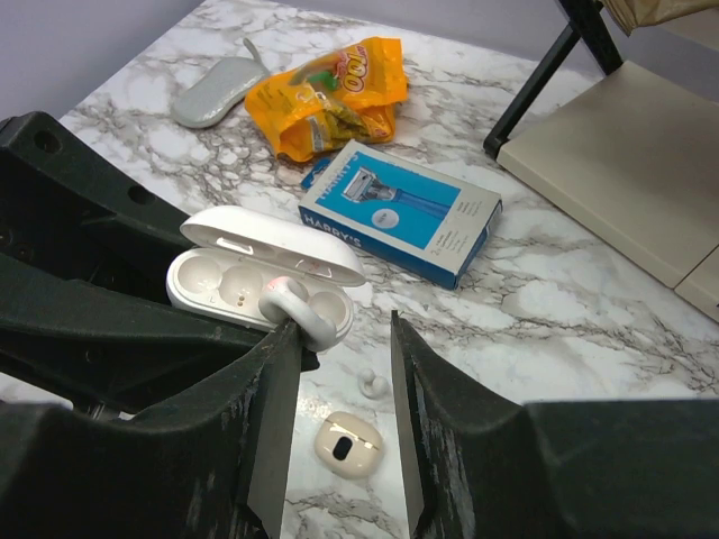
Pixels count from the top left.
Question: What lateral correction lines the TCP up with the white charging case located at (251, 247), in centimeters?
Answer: Left: 3.2 centimeters

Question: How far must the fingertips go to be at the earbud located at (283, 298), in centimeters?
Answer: Approximately 2.3 centimeters

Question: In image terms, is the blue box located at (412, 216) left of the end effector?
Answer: No

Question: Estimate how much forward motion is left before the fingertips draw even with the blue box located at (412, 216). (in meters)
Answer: Approximately 0.263 meters

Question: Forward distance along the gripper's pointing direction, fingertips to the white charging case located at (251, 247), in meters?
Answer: Approximately 0.024 meters

